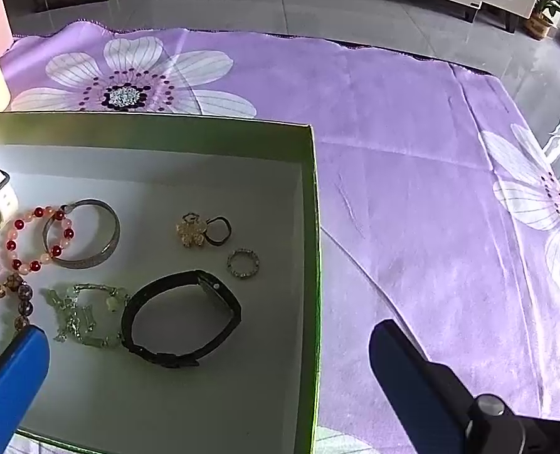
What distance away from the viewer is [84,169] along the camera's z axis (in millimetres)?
275

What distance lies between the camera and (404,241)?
0.970 ft

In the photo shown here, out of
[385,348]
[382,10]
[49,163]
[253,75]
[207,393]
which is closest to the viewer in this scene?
[385,348]

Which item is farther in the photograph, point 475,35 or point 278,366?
point 475,35

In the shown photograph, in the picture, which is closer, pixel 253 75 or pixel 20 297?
pixel 20 297

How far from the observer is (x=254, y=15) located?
1.348 metres

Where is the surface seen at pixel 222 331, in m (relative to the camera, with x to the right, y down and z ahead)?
(-0.032, 0.060, 0.215)

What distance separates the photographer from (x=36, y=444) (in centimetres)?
17.3

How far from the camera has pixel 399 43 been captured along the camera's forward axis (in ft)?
4.523

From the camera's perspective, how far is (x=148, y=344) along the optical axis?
0.222 meters

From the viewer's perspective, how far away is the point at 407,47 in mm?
1367

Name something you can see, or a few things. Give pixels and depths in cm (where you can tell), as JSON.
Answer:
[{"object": "gold flower ring", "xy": [191, 229]}, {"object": "tangled clear crystal bracelet", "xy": [84, 317]}, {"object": "silver bangle", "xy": [84, 242]}, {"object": "thin ring", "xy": [242, 263]}, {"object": "shallow green box", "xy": [311, 285], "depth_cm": 19.6}, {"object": "purple flowered cloth", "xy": [405, 210], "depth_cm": 31.2}]

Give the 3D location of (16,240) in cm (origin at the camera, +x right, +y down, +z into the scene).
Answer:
(-19.8, 1.1, 24.4)

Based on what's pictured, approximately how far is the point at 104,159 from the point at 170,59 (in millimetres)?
187

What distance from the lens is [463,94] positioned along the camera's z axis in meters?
0.432

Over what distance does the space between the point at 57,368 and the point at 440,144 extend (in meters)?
0.387

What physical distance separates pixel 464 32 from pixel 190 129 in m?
1.890

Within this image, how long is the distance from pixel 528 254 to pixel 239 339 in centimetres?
27.3
